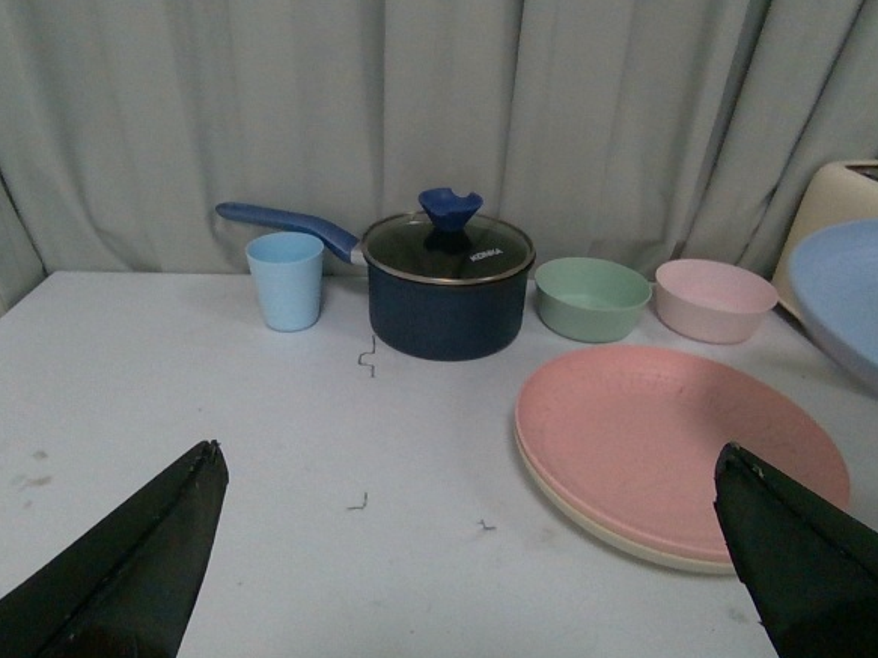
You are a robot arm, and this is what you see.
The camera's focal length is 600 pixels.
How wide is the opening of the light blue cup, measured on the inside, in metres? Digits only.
0.068
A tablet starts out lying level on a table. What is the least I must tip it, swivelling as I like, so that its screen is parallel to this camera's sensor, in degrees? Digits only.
58
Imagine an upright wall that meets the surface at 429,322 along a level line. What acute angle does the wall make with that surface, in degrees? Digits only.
5
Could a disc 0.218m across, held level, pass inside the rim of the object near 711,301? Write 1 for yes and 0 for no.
0
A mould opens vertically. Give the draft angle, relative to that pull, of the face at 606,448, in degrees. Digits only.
88
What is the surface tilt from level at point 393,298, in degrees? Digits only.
86
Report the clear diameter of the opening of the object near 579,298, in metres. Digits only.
0.114
